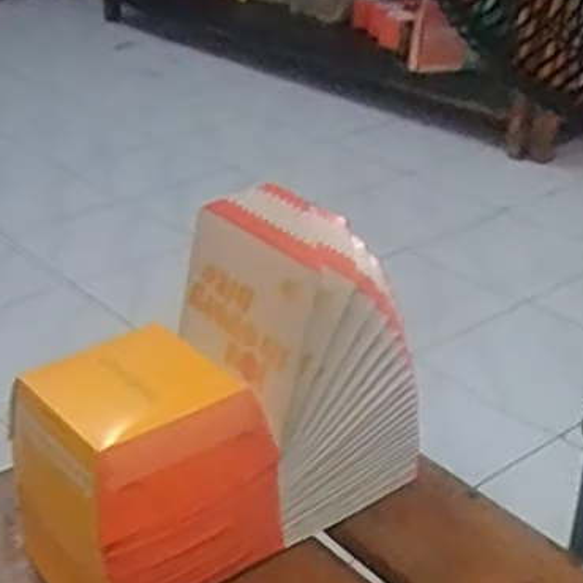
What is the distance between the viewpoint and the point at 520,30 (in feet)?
7.805

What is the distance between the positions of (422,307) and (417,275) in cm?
8.3

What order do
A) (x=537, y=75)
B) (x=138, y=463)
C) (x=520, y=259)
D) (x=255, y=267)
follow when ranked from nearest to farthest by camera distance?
(x=138, y=463) < (x=255, y=267) < (x=520, y=259) < (x=537, y=75)

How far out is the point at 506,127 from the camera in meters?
2.431

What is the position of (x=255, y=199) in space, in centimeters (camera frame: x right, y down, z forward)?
(-2.0, -5.1, 55.7)

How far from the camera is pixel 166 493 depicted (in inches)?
18.82

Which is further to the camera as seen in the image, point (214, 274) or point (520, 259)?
point (520, 259)

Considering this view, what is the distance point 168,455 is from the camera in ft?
1.565

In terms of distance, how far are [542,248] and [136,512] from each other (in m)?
1.458

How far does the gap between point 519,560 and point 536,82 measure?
1995mm

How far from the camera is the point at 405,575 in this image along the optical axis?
0.549 m

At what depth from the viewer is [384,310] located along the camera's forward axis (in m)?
0.539

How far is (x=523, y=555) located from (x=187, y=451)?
0.683 feet

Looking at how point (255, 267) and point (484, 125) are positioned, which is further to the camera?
point (484, 125)

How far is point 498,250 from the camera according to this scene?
1839 millimetres

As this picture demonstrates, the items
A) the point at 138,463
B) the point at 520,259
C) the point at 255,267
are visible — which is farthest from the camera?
the point at 520,259

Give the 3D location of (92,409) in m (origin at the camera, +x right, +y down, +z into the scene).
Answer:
(-0.107, 0.064, 0.531)

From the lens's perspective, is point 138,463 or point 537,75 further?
point 537,75

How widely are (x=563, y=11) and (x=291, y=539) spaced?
79.93 inches

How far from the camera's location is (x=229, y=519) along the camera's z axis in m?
0.504

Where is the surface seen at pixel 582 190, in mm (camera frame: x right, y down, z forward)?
(555, -192, 1896)

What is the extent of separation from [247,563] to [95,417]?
11.6 centimetres

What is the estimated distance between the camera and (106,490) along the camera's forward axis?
18.14 inches
